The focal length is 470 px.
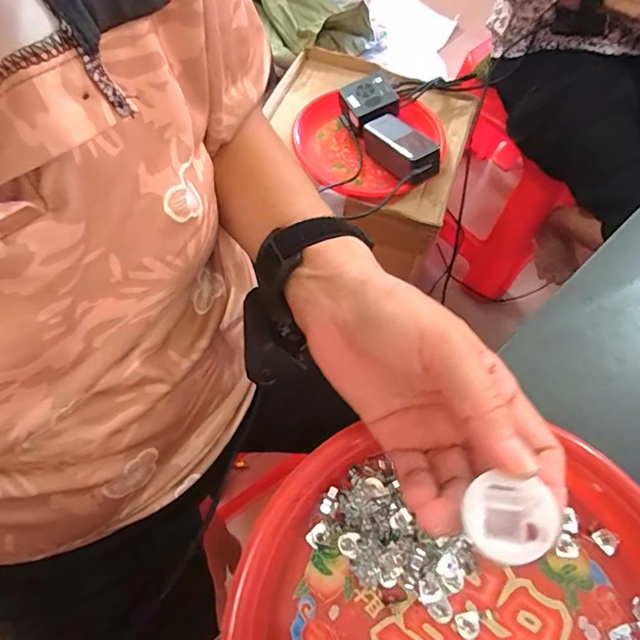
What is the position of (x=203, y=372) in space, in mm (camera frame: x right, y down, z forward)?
(-80, 36, 323)

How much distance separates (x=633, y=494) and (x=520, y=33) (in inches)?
29.09

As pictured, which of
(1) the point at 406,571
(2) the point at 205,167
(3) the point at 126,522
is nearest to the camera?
(1) the point at 406,571

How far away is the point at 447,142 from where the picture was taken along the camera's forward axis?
760 millimetres

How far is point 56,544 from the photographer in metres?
0.304

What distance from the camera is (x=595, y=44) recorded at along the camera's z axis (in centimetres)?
69.7

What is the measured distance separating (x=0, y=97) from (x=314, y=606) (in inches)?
10.35

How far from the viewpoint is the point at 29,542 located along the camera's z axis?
0.294m

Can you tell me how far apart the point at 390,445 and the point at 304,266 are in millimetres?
101

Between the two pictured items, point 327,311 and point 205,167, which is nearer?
point 327,311

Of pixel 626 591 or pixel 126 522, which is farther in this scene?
pixel 126 522

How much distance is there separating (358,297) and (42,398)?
167 millimetres

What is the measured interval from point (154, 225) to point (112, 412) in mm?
113

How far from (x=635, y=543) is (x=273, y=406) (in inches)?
14.87

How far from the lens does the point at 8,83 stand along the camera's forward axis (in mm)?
156

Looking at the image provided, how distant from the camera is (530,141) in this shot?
78.0 centimetres

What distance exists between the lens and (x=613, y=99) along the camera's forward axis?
720 mm

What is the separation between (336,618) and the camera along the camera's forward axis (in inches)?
9.54

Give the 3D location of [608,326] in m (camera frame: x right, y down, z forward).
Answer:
(0.203, 0.004, 0.333)

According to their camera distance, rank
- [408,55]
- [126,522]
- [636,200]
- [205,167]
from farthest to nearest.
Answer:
1. [408,55]
2. [636,200]
3. [126,522]
4. [205,167]

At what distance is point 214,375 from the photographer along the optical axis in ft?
1.088

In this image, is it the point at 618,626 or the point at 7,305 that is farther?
the point at 618,626

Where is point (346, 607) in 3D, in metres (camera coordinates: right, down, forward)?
(0.014, 0.150, 0.245)
